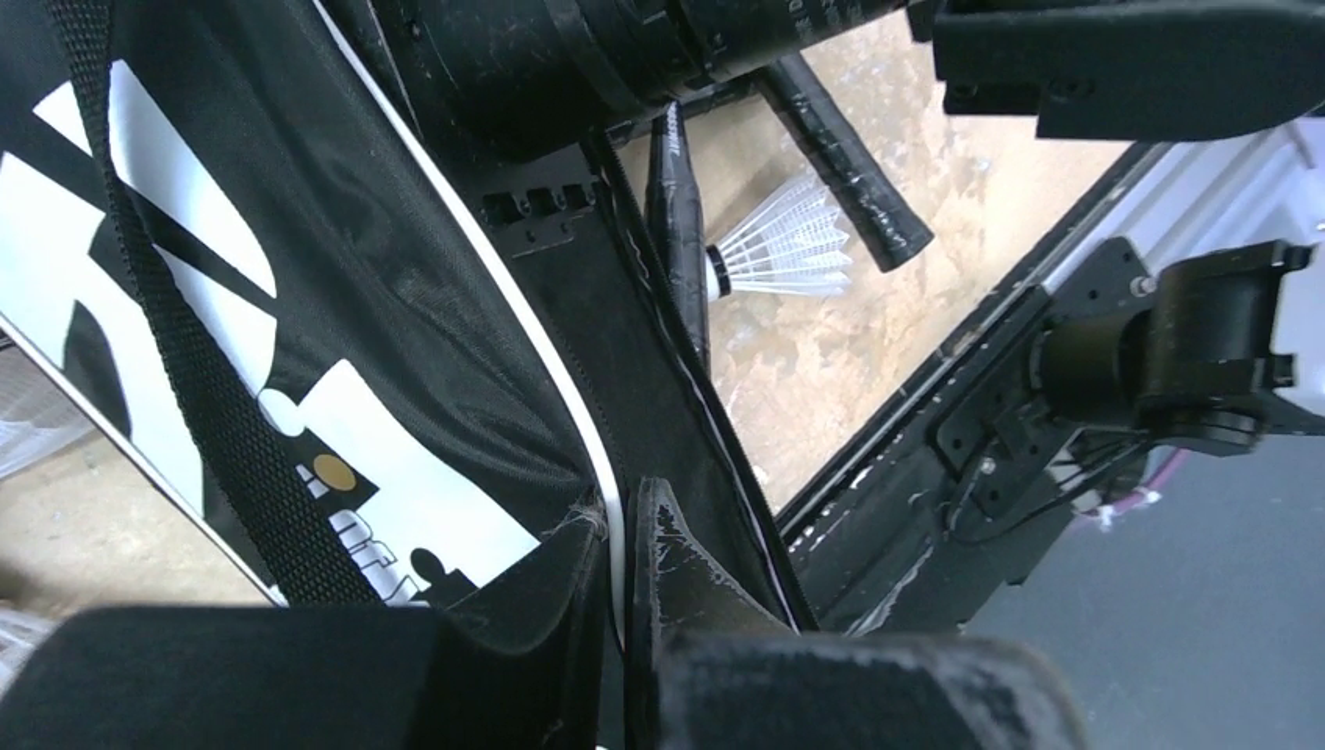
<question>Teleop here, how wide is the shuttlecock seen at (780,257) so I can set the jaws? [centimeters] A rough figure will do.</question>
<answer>approx. 6 cm</answer>
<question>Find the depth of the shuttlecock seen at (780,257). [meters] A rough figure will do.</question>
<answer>approx. 0.31 m</answer>
